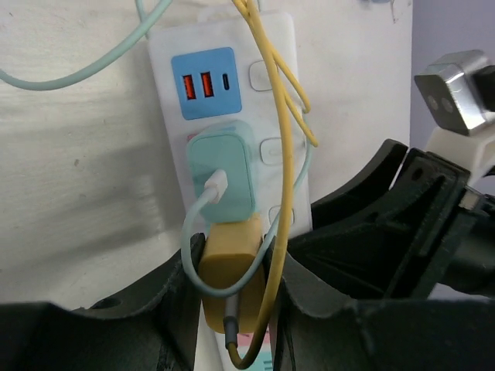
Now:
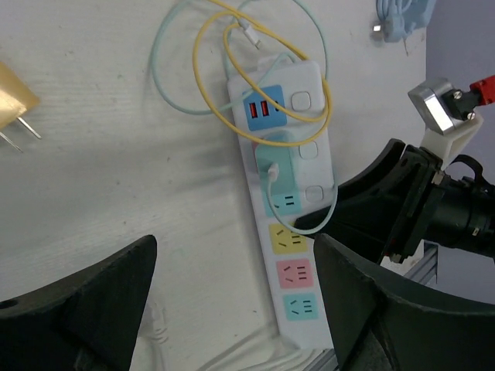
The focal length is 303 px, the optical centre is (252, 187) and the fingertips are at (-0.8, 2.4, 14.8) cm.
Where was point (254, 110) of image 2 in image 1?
[191, 86]
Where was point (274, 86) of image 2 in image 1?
[222, 49]
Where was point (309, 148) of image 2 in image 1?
[275, 148]
